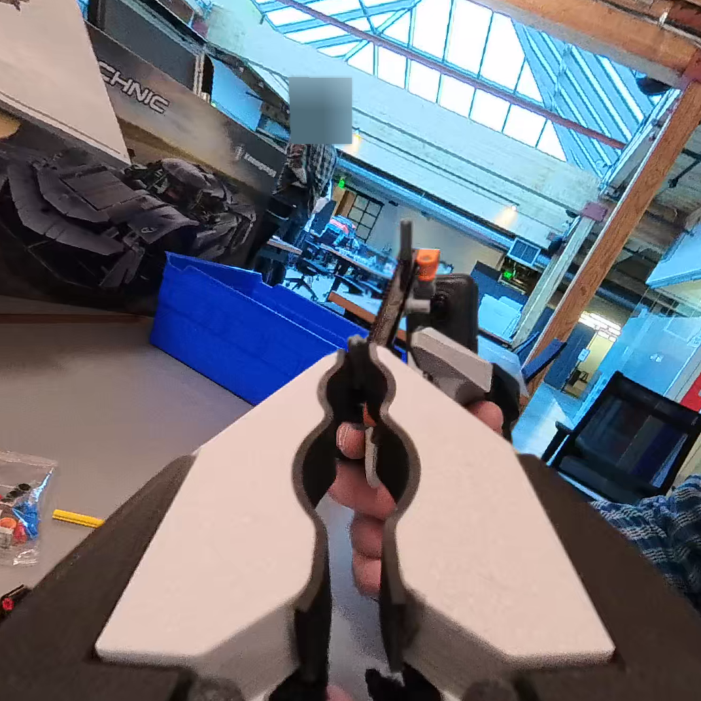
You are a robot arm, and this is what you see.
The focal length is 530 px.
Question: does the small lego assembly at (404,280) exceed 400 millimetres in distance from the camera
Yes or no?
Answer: No.

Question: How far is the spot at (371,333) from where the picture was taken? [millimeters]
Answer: 178 millimetres or so.

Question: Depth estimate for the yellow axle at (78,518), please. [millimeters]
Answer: Its depth is about 274 millimetres.

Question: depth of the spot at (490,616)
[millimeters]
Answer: Around 63 millimetres.

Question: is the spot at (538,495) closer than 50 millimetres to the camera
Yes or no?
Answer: No.

